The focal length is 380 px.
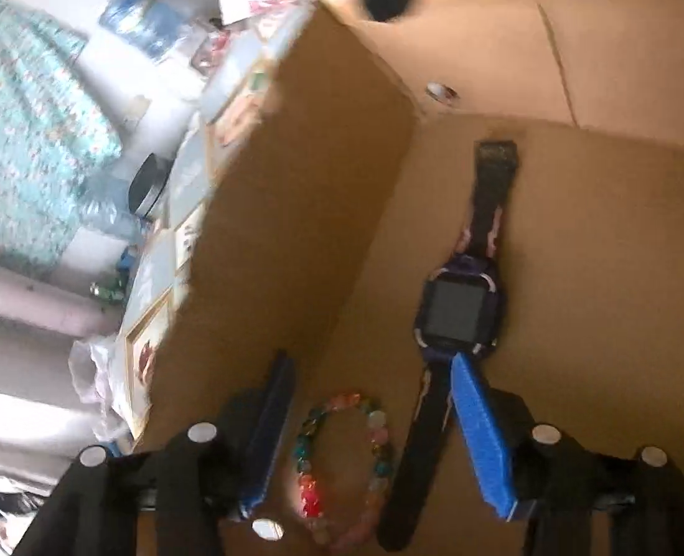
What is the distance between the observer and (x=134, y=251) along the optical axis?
163.8 centimetres

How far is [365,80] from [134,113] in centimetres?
176.9

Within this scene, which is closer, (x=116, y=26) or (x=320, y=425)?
(x=320, y=425)

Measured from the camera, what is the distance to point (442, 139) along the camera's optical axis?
207mm

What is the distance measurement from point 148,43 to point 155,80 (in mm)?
232

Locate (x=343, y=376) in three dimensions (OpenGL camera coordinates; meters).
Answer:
(0.000, -0.053, -0.202)

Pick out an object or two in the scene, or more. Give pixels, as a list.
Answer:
- beaded bracelet (342, 466)
- cardboard box (648, 55)
- watch (462, 310)

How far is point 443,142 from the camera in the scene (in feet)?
0.676

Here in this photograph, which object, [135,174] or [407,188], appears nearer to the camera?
[407,188]

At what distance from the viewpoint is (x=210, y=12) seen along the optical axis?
1.467 metres

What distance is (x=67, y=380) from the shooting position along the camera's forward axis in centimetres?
127.4

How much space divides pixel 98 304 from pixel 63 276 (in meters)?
0.239

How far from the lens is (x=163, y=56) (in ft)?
4.407

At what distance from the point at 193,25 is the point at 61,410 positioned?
1667mm

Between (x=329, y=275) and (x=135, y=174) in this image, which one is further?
(x=135, y=174)

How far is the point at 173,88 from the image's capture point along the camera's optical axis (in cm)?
155.8

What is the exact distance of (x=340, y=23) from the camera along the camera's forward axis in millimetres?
158

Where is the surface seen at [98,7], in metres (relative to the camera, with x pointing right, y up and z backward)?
(-1.115, 1.181, -1.121)
